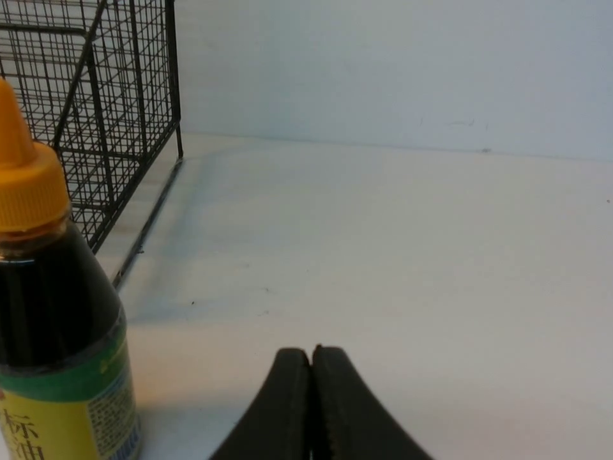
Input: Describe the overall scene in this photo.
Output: A mostly bare, pale tabletop stretches out in front of a light-coloured wall. On the left are a sauce-style bottle, cut off by the edge of the picture, and a black wire mesh structure behind it. Dark, pointed gripper fingers poke up from the bottom edge.
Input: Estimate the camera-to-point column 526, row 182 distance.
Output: 507 millimetres
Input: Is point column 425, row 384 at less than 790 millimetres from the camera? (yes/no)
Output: yes
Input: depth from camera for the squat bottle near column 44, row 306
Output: 198 millimetres
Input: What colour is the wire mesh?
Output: Black
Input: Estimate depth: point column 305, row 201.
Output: 470 millimetres
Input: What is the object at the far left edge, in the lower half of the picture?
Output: It is a bottle of dark liquid with an orange nozzle cap and a green and yellow label.
